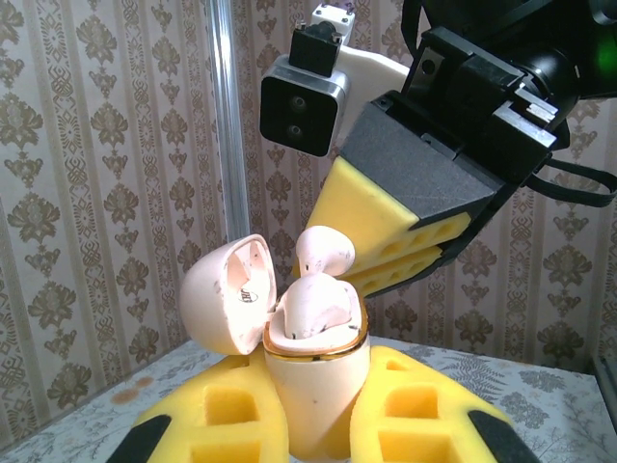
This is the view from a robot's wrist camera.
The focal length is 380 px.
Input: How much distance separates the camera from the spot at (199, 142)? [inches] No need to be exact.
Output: The camera is 32 inches from the spot at (199, 142).
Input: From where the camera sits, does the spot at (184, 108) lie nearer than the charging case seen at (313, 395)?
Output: no
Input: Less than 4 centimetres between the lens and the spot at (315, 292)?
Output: no
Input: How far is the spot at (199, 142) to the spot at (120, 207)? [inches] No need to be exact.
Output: It comes to 9 inches.
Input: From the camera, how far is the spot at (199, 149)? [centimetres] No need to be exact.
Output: 82 centimetres.
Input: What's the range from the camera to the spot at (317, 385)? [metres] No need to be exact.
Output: Depth: 0.08 metres.
